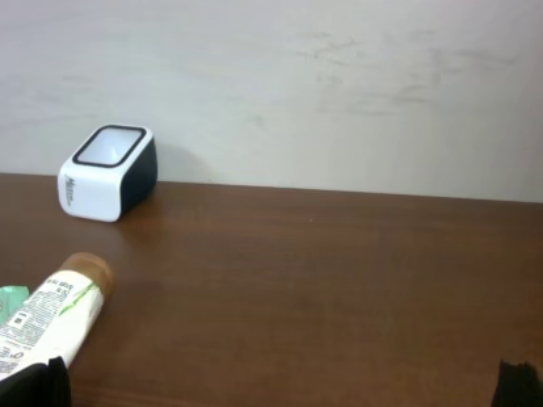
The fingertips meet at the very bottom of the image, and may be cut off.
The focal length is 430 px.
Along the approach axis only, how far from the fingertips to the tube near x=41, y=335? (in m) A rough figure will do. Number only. 0.17
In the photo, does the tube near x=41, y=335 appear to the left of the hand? yes
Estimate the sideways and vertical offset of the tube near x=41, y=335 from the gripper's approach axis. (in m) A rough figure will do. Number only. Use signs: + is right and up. [-0.16, -0.12]
